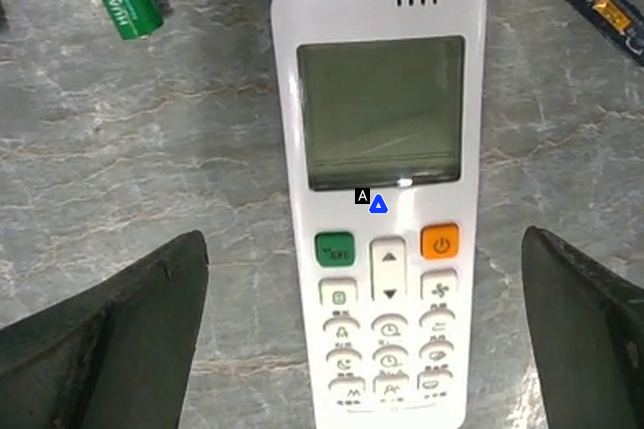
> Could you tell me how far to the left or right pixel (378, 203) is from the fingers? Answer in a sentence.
The lateral offset of pixel (378, 203) from the gripper fingertips is 0.4 centimeters right.
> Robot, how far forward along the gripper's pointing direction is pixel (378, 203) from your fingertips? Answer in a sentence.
Along the tool axis, pixel (378, 203) sits beyond the tool tip by 1.3 centimeters.
